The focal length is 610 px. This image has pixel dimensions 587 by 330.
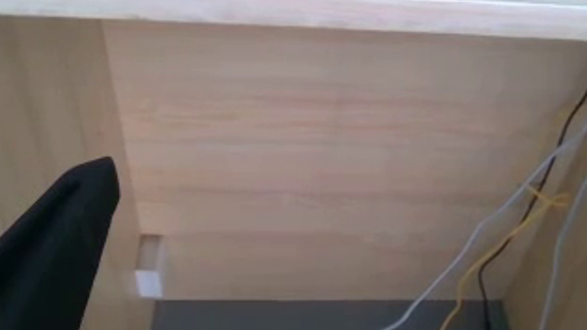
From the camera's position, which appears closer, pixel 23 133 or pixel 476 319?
pixel 23 133

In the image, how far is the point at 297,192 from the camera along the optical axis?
1.02 meters

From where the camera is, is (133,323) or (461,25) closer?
(461,25)

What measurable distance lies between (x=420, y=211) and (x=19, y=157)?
0.70 meters

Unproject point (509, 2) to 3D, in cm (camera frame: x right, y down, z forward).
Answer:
(9.7, -7.2, 27.9)

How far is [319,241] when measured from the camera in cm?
110.7

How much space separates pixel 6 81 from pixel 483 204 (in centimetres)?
78.9

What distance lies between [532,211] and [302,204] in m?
0.39

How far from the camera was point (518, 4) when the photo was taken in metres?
0.28

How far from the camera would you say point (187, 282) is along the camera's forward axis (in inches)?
46.18

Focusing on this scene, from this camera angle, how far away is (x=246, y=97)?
897 millimetres

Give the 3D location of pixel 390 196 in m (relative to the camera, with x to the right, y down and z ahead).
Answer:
(0.163, 0.055, 1.040)

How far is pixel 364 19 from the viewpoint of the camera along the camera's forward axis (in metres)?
0.28

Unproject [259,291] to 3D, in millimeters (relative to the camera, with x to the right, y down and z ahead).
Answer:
(-65, 248, 1200)

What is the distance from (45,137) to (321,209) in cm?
54.0

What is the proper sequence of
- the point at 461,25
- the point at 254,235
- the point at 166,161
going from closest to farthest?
1. the point at 461,25
2. the point at 166,161
3. the point at 254,235

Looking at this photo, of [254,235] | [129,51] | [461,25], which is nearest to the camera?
[461,25]

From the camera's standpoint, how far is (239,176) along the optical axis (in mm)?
998

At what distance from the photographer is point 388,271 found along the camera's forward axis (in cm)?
117.4

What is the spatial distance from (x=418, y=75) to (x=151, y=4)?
65.7cm

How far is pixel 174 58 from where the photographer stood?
2.787 ft

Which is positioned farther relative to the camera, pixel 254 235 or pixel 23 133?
pixel 254 235

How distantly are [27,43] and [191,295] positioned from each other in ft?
2.39
